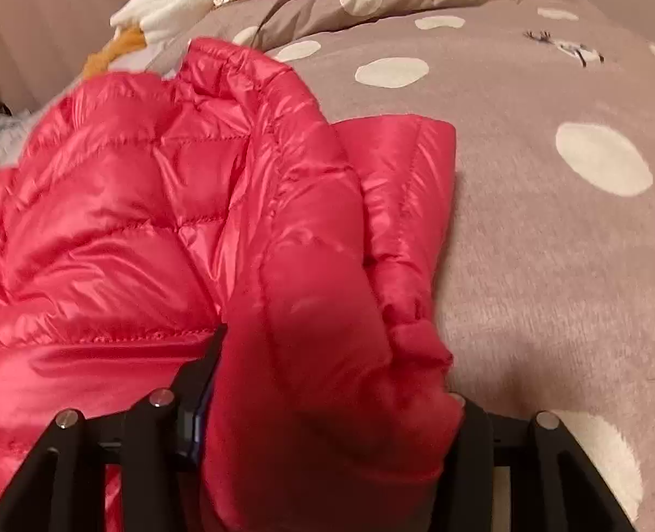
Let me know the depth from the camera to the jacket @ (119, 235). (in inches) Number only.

5.4

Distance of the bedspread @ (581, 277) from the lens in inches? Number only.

4.2

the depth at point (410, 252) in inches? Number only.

4.1

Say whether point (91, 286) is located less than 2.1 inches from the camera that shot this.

no

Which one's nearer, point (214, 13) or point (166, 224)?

point (166, 224)

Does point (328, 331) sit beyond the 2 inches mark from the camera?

yes

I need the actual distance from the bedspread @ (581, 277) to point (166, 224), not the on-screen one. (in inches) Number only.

7.4

